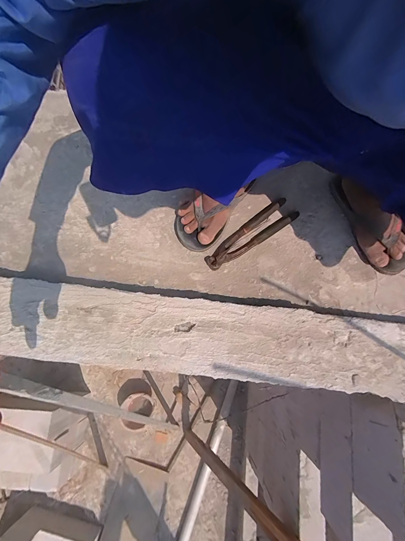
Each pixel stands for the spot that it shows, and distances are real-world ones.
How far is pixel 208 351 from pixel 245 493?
4.871ft

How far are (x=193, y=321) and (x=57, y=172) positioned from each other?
483 mm

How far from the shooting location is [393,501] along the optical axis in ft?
1.884

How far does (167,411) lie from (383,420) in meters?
2.286

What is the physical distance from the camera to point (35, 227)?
59.3 cm

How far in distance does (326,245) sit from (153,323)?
0.399 meters

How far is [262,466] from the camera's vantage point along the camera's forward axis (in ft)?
5.537

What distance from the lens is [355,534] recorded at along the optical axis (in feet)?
2.304

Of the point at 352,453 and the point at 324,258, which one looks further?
the point at 352,453

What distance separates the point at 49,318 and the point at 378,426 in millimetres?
779

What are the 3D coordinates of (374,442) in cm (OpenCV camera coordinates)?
(42.2, 42.2, 65.8)

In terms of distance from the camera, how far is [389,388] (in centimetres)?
45.3

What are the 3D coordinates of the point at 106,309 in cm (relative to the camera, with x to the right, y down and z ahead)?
(-17.2, 6.9, 48.0)

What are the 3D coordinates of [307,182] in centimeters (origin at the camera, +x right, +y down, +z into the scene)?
(24.5, -20.3, 62.3)

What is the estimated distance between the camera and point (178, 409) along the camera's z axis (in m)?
2.610

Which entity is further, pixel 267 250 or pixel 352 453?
pixel 352 453

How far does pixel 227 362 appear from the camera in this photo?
0.459 meters

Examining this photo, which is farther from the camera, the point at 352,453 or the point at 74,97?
the point at 352,453

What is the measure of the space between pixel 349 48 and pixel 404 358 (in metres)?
0.490

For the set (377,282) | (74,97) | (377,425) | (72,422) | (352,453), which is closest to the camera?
(74,97)

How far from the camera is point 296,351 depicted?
465 millimetres

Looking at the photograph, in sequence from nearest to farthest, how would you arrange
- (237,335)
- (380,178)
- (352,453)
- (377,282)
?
(380,178) → (237,335) → (377,282) → (352,453)

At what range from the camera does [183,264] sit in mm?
563
